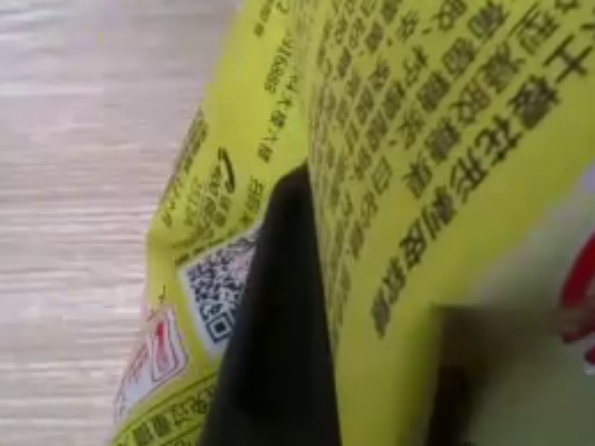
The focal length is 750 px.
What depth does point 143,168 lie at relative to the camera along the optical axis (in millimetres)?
250

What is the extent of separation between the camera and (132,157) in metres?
0.250

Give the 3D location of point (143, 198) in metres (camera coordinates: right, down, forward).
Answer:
(-0.052, -0.008, 0.251)

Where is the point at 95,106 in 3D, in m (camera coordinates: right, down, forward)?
(-0.068, -0.039, 0.250)

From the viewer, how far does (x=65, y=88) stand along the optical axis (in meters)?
0.251

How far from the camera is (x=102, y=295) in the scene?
257 mm

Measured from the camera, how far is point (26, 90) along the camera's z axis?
10.00 inches

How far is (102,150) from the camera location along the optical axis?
0.825 feet

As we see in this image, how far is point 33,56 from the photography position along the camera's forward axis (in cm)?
25.2

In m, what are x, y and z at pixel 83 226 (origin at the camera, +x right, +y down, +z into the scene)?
(-0.074, 0.001, 0.256)

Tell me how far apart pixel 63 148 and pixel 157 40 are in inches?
1.93

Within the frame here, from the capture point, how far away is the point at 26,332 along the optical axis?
264 mm

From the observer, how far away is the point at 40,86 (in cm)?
25.3

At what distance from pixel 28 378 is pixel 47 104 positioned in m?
0.097
